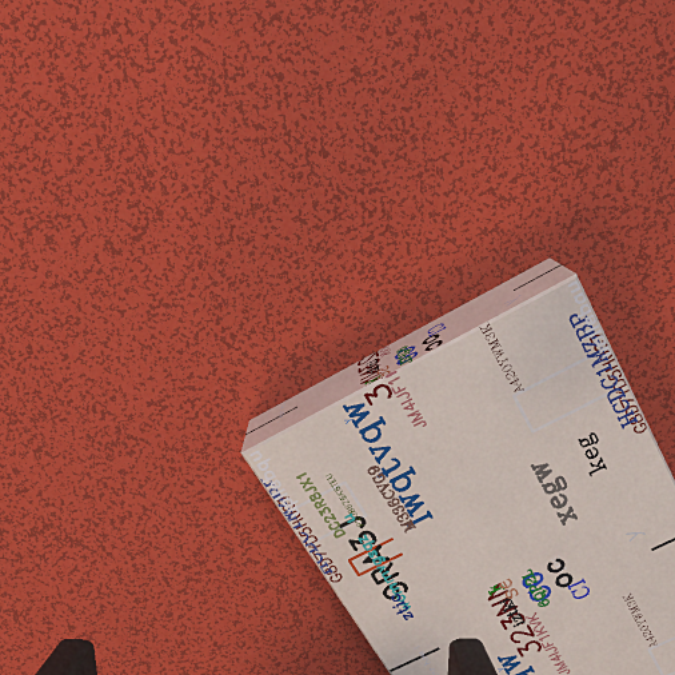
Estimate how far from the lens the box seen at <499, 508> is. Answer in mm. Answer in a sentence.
From where the picture was taken, the box seen at <499, 508> is about 202 millimetres away.
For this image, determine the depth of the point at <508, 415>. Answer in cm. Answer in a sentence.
The point at <508, 415> lies at roughly 19.3 centimetres from the camera.
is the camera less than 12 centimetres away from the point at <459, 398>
nope
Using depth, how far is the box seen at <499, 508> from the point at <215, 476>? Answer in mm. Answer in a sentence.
The box seen at <499, 508> and the point at <215, 476> are 90 millimetres apart.
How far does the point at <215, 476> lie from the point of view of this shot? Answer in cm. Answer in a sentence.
Relative to the camera, the point at <215, 476> sits at a depth of 22.4 centimetres.
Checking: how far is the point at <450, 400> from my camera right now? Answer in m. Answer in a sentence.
The estimated depth of the point at <450, 400> from the camera is 0.192 metres.
